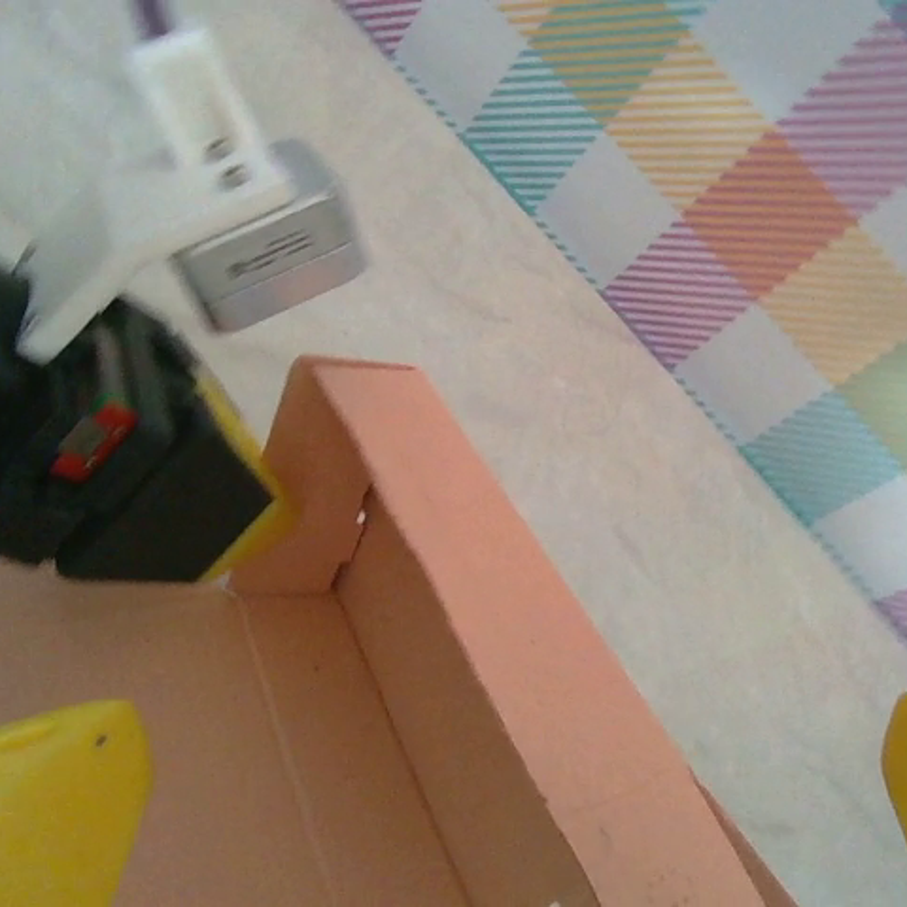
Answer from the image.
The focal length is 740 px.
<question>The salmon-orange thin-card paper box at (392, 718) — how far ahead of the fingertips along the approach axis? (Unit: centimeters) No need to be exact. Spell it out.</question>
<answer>thirteen centimetres</answer>
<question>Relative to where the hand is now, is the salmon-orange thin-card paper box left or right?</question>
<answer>left</answer>
